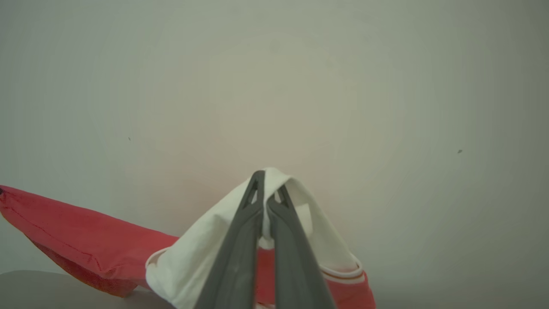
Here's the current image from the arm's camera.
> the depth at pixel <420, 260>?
about 41.1 cm
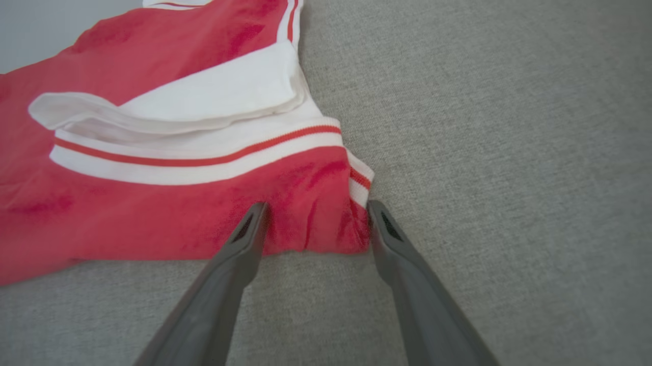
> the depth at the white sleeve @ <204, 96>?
about 12.6 cm
